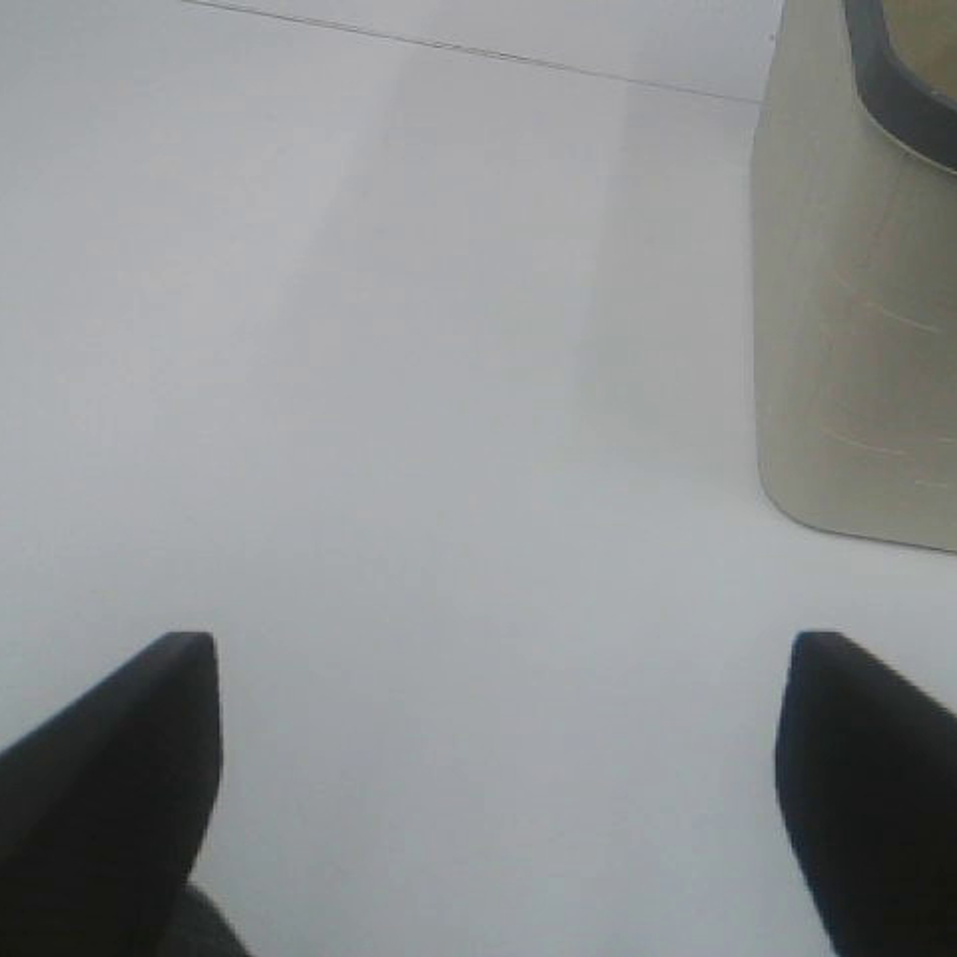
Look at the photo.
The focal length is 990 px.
**How much further along its pointing direction must the tool tip go to reach the level of the bin at (940,359) (inches)? Tell me briefly.**
Around 9.6 inches to go.

**Which side of the fingers is the bin at (940,359) on, and how far over (inches)? Tell me briefly.**
About 6.4 inches to the right.

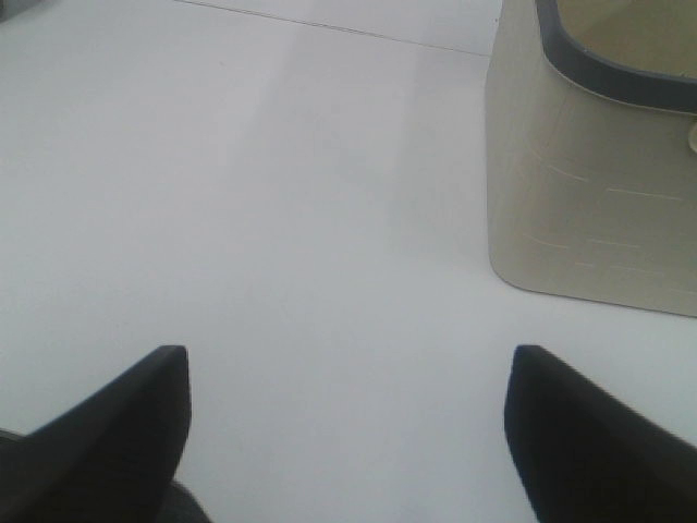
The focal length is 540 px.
**How much further along its pointing direction must the tool tip go to reach the level of the beige bin at (594,185) (inches)? Tell me briefly.**
Around 9.4 inches to go.

**Which side of the fingers is the beige bin at (594,185) on, and how far over (inches)? Tell me briefly.**
About 6.4 inches to the right.

